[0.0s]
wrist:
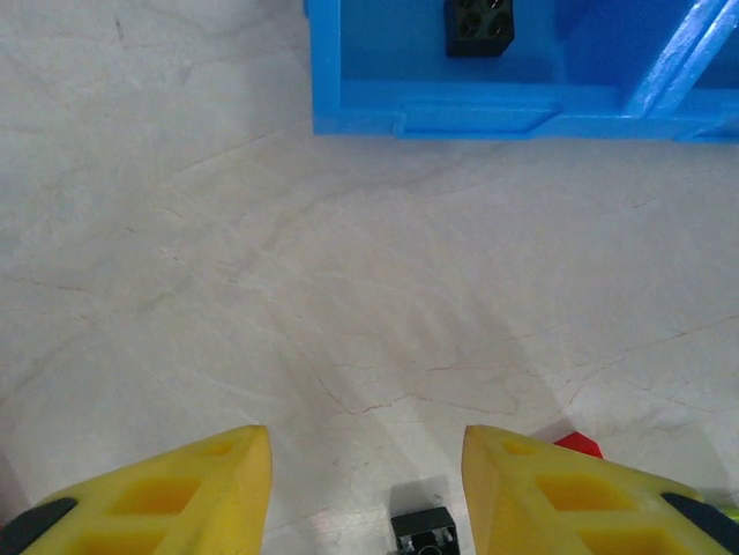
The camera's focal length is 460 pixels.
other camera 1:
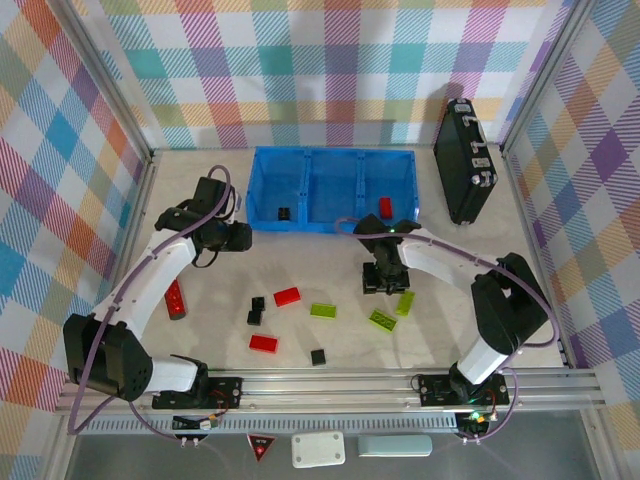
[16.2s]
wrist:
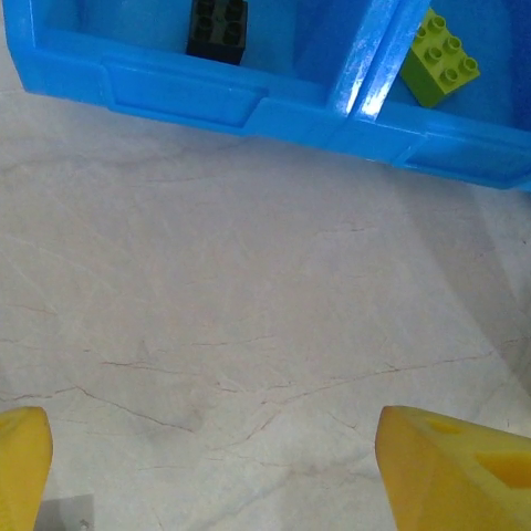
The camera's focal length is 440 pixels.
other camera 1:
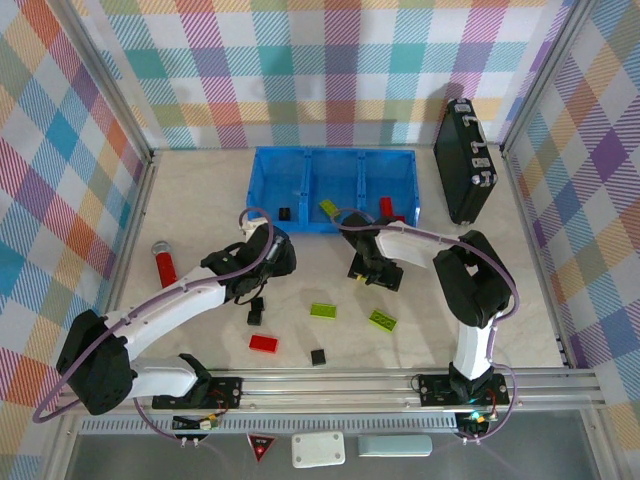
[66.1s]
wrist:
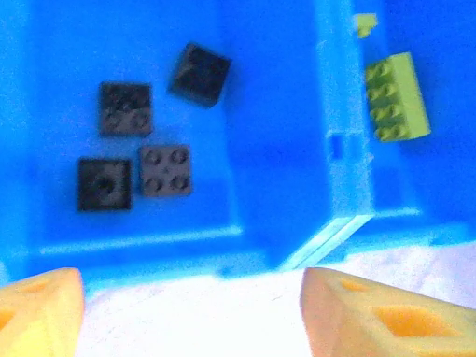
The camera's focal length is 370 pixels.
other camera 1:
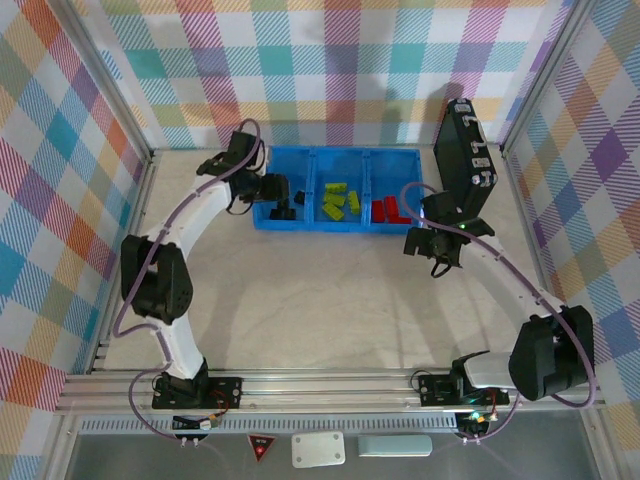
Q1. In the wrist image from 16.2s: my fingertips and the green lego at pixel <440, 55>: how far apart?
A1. Around 0.268 m to the green lego at pixel <440, 55>.

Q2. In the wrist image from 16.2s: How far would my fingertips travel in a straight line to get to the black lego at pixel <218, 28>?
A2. 0.224 m in a straight line.

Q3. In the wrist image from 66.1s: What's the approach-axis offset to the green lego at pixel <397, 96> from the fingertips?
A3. About 0.195 m along the axis.

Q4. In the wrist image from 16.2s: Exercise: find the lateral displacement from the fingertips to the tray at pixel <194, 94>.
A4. Estimate: 0.008 m to the left.

